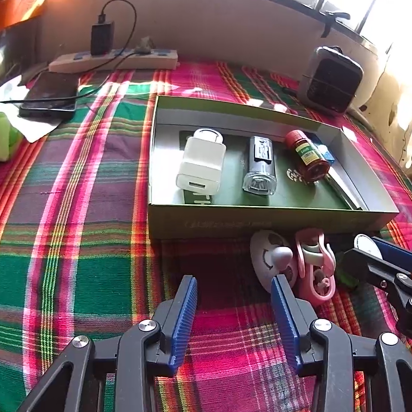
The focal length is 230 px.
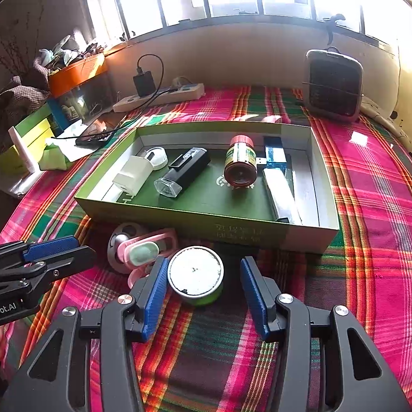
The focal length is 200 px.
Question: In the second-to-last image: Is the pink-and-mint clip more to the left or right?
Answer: right

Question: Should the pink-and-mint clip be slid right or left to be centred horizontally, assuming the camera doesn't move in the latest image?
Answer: right

